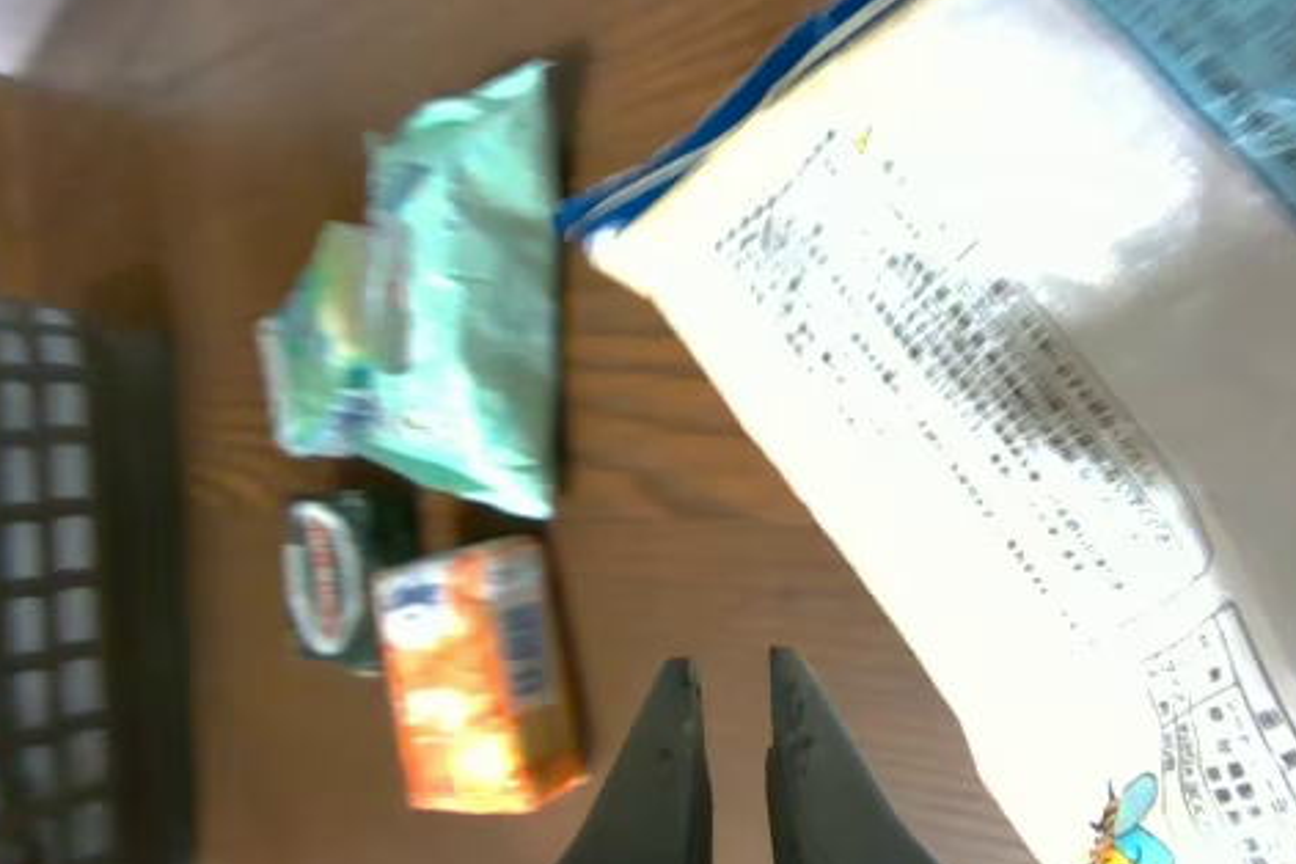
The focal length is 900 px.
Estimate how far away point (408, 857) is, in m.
0.33
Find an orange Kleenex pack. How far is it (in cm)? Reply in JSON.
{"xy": [463, 609], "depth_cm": 24.9}
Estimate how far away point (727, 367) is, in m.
0.16
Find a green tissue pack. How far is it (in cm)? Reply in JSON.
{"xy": [408, 339], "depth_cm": 24.6}
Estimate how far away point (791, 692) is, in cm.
8.2
